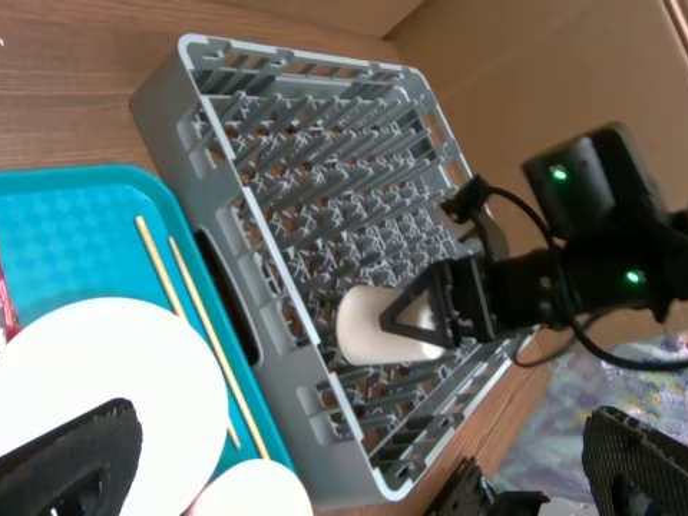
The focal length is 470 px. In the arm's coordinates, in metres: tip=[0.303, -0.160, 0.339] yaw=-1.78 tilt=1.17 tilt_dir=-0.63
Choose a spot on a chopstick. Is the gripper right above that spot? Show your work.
Chopstick: pixel (141, 221)
Going straight down, the gripper lands at: (0, 496)
Offset right in the image ≈ 0.033 m
Offset up in the image ≈ 0.240 m
Image right, in the arm's axes = (cos(yaw), sin(yaw)) = (cos(-1.78), sin(-1.78)) = (-0.208, -0.978)
Image up, in the arm's axes = (-sin(yaw), cos(yaw)) = (0.978, -0.208)
Move = offset right × image right + offset up × image up = 0.033 × (-0.208, -0.978) + 0.240 × (0.978, -0.208) = (0.228, -0.082) m
Goal = tip + move = (0.303, -0.160) + (0.228, -0.082) = (0.531, -0.242) m
Distance to move = √(0.228² + (-0.082)²) = 0.242 m
Lined up (within 0.02 m)? 0.242 ≥ 0.02, so no
